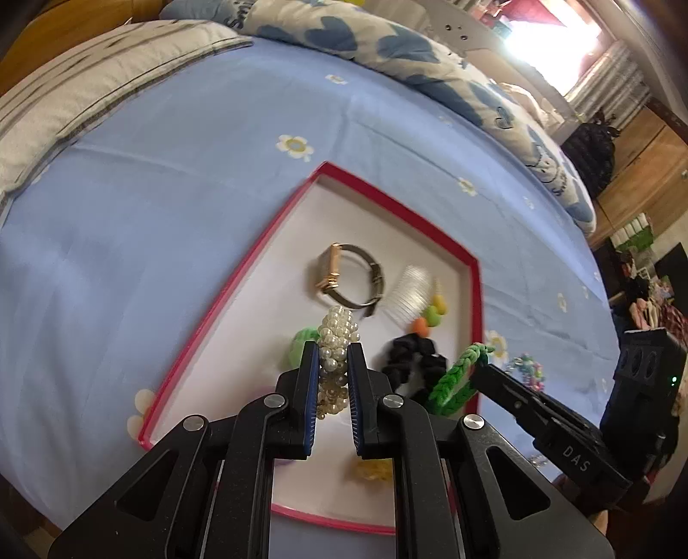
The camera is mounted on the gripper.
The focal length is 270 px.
Query: what is distance of the spot at pixel (234, 322) to the camera
Options: 174 mm | 256 mm | 378 mm
Result: 174 mm
Query: Tell me which of the spot at pixel (381, 403) and the spot at pixel (464, 252) sits nearer to the lens.
Options: the spot at pixel (381, 403) | the spot at pixel (464, 252)
Result: the spot at pixel (381, 403)
Query: What's the distance between the spot at pixel (188, 354) and the spot at pixel (527, 348)?
Options: 401 mm | 1134 mm | 674 mm | 238 mm
Result: 401 mm
